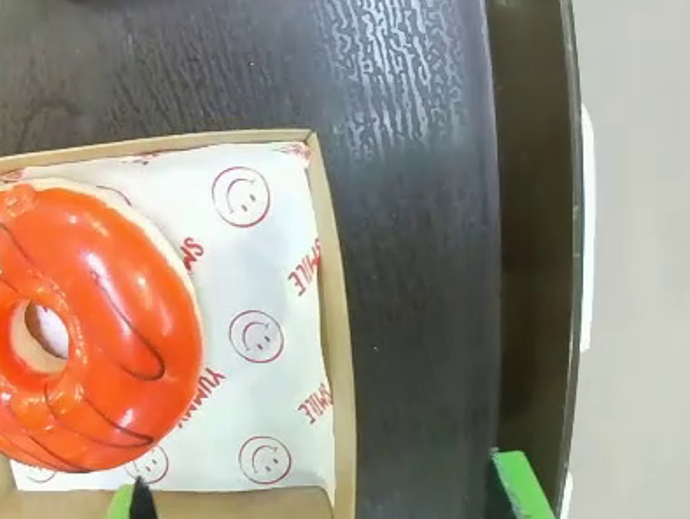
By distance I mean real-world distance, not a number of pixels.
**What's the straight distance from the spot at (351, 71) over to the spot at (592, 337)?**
296 millimeters

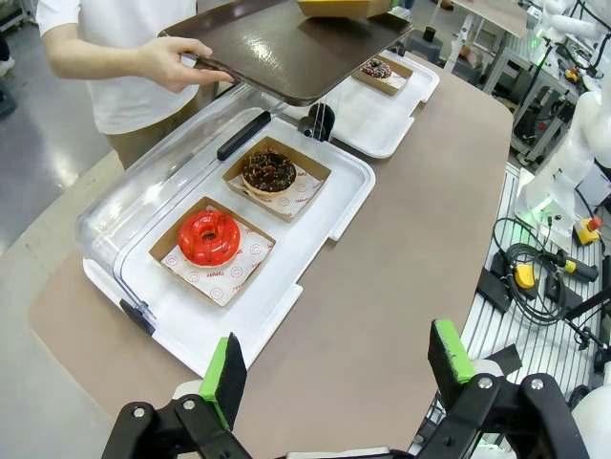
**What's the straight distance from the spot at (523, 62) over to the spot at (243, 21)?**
1945 millimeters

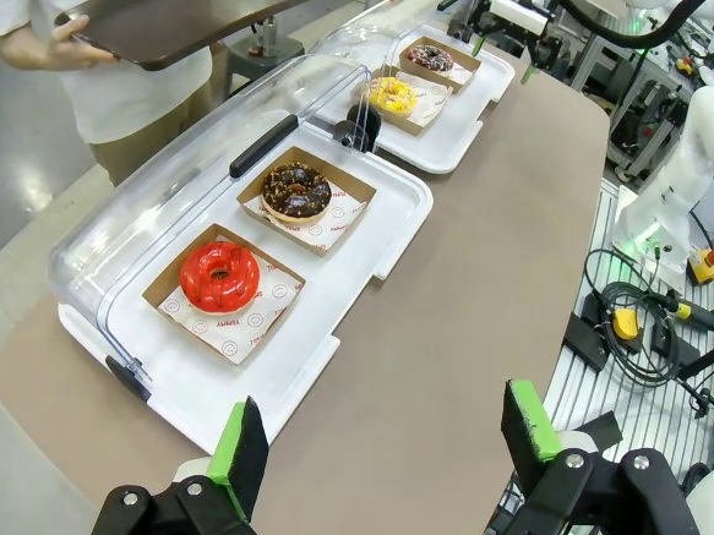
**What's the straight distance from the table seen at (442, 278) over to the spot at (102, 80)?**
634 millimeters

